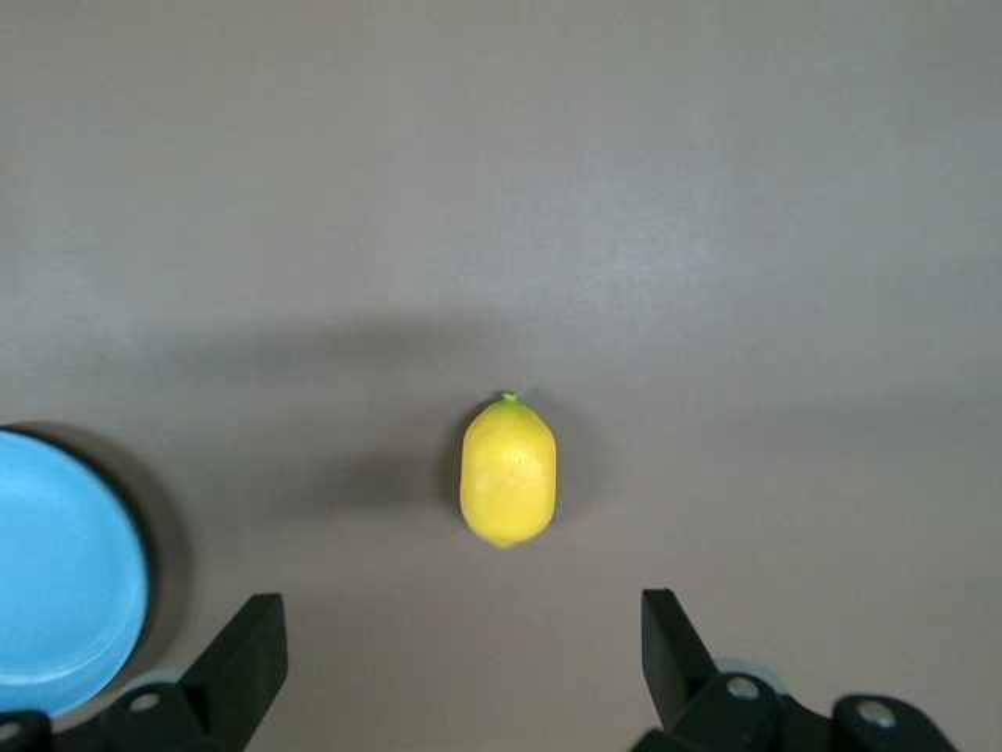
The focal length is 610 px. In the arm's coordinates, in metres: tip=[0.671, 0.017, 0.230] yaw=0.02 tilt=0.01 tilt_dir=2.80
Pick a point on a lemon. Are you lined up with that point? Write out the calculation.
Lemon: pixel (509, 447)
Spot straight below the gripper: (486, 445)
Offset right in the image: about 0.014 m
Offset up in the image: about -0.001 m
Image right, in the arm's axes = (cos(yaw), sin(yaw)) = (cos(0.02), sin(0.02)) = (1.000, 0.020)
Image up, in the arm's axes = (-sin(yaw), cos(yaw)) = (-0.020, 1.000)
Move = offset right * image right + offset up * image up = 0.014 * (1.000, 0.020) + (-0.001) * (-0.020, 1.000) = (0.014, -0.001) m
Target = tip + move = (0.671, 0.017) + (0.014, -0.001) = (0.685, 0.016) m
Length of the move = sqrt(0.014^2 + (-0.001)^2) = 0.014 m
Lined up (within 0.02 m)? 0.014 < 0.02, so yes
